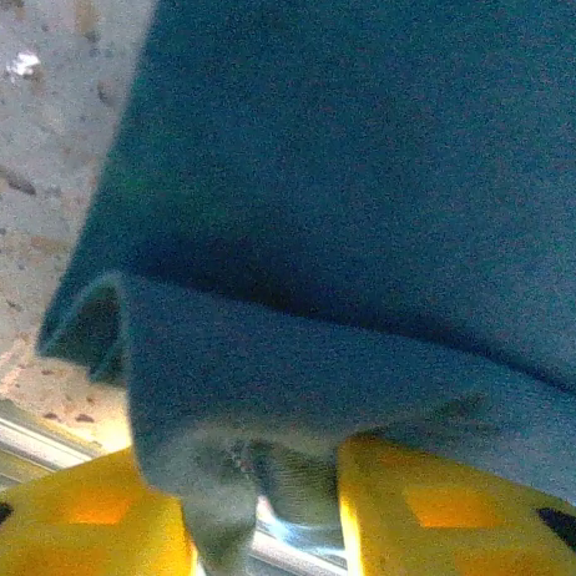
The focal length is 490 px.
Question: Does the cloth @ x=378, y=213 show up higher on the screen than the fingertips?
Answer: Yes.

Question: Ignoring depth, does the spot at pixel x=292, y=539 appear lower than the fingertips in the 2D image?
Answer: Yes.

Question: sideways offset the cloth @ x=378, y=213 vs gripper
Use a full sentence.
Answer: The sideways correction needed to align the end effector with the cloth is 1.4 cm right.

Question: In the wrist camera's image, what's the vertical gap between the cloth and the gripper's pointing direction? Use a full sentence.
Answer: In the gripper frame, the cloth's up/down displacement from the approach line is 5.1 cm up.

